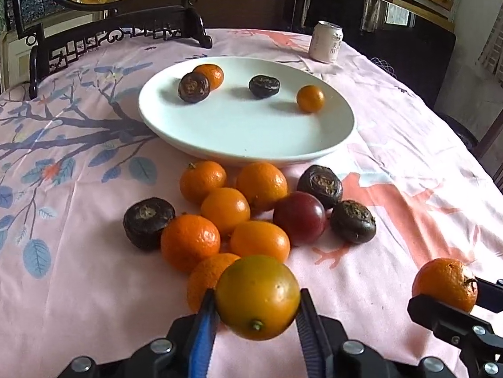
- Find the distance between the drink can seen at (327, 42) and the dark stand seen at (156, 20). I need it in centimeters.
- Around 36.4cm.
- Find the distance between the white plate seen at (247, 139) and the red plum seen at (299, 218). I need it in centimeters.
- Around 12.4cm.
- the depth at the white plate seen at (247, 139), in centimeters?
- I'd estimate 27.3cm.
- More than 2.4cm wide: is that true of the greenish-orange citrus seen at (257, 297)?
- Yes
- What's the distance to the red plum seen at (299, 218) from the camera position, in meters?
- It's about 0.191m away.
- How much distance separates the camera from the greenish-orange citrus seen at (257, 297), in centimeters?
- Roughly 9.8cm.
